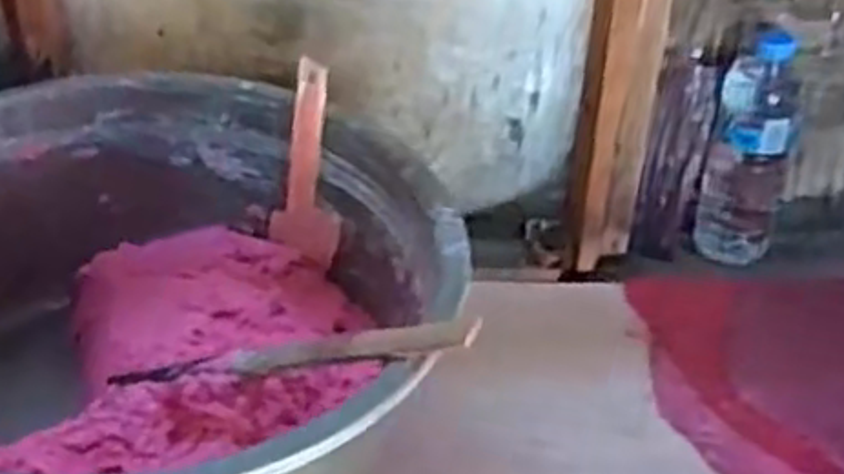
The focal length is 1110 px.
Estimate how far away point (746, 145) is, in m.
0.982
